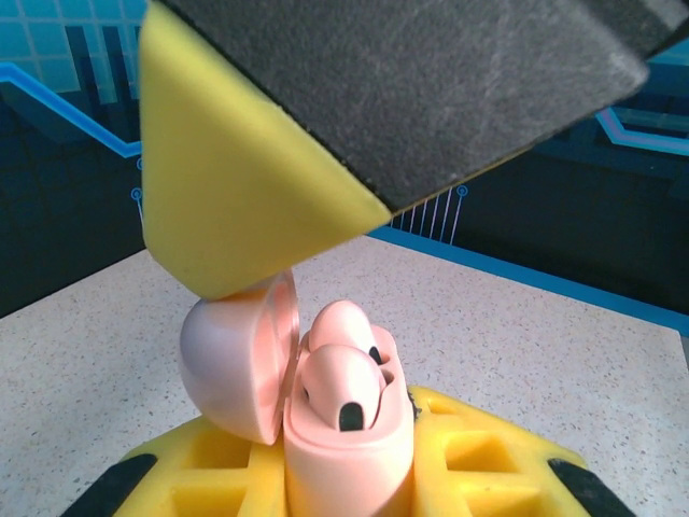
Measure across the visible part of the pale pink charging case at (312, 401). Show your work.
Real size ≈ 3.1 cm
Opposite edges: (221, 427), (404, 376)
Apparent size = sqrt((404 - 221)^2 + (427 - 376)^2) = 190 px
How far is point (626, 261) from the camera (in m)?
0.580
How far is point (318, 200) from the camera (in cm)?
4.5
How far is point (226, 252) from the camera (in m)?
0.057
